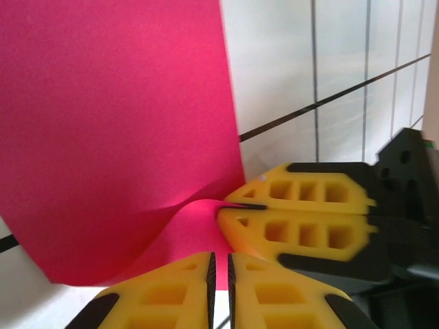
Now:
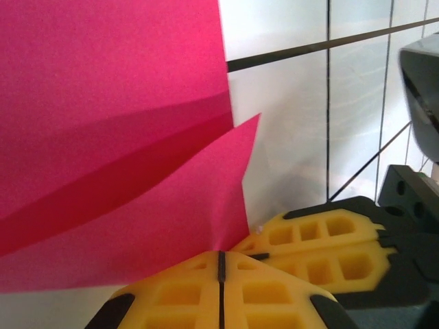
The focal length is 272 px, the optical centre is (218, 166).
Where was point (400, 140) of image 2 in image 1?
hidden
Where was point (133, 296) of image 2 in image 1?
on the gripper
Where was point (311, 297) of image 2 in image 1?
on the gripper
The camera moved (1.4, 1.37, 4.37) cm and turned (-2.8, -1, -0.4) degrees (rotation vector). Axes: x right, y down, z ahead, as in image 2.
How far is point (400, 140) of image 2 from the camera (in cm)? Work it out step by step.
Match in image 1: hidden, so can't triangulate
Depth by eye ≈ 28.8 cm
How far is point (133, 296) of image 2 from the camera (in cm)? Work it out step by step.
Match in image 1: it moves with the camera, so can't triangulate
Depth by eye ≈ 6.2 cm
